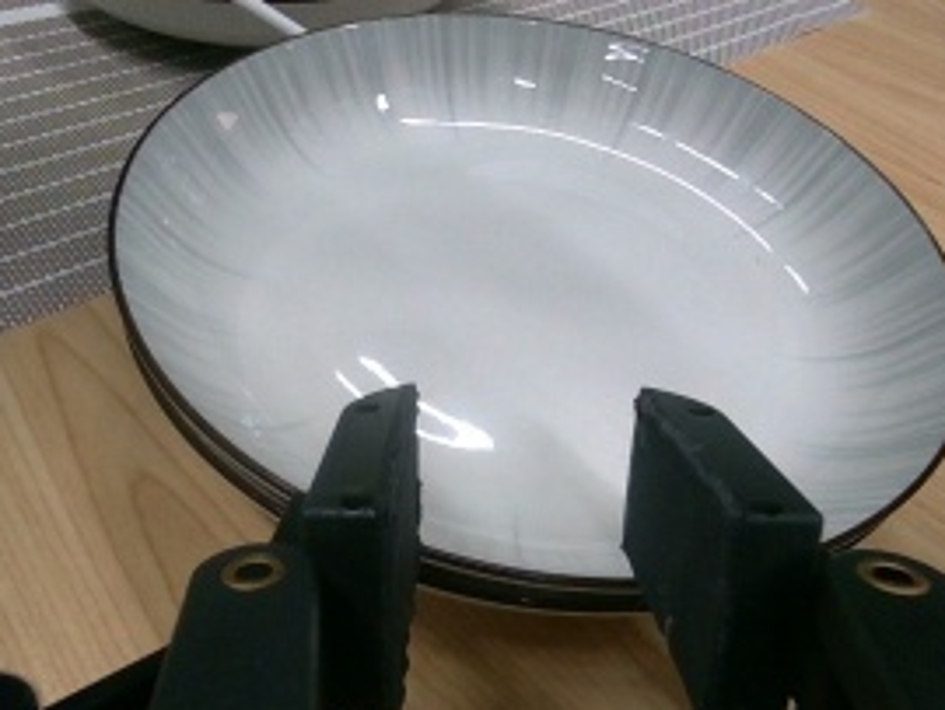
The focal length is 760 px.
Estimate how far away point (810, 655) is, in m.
0.073
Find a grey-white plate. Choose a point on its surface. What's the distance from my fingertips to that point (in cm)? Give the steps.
Where the fingertips would meet: at (510, 462), depth: about 11.2 cm
Grey-white plate: at (533, 264), depth: about 20.0 cm
Ahead = object depth - fingertip depth = 20.0 - 11.2 = 8.8 cm
Right of the fingertips: about 1.3 cm
Down from the fingertips: about -4.7 cm
Total distance = sqrt(ahead^2 + right^2 + down^2) = sqrt(8.8^2 + 1.3^2 + (-4.7)^2) = 10.1 cm
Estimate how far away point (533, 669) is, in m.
0.141
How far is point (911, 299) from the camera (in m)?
0.167
